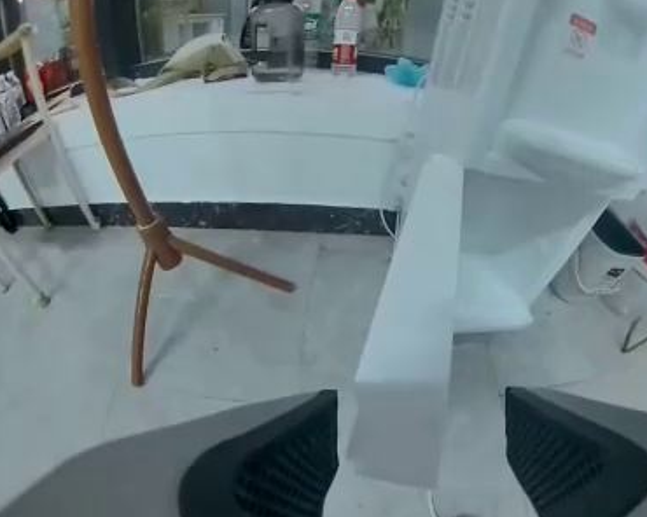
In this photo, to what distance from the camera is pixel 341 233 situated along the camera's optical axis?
0.76 meters

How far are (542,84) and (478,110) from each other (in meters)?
0.09

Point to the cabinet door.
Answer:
[411, 294]

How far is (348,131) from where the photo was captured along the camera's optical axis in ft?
1.84

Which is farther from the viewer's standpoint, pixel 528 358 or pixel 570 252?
pixel 528 358

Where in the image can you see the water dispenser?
(591,34)

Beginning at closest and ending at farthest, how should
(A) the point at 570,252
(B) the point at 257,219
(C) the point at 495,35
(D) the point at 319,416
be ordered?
(D) the point at 319,416 → (C) the point at 495,35 → (A) the point at 570,252 → (B) the point at 257,219

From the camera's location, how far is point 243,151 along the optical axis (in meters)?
0.64

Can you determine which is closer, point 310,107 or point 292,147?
point 310,107

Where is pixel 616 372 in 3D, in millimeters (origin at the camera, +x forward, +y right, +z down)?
(352, 696, 301)

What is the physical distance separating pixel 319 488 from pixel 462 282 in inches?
21.75

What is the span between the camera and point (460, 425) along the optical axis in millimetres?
390

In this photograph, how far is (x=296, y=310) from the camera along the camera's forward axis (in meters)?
0.61

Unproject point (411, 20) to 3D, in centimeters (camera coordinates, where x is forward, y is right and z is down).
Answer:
(57.7, 19.0, -68.4)

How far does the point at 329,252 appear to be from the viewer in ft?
2.38

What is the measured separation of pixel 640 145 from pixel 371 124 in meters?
0.50

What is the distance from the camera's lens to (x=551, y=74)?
166 millimetres

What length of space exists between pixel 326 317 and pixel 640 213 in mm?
904

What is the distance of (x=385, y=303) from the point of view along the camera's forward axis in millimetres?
148
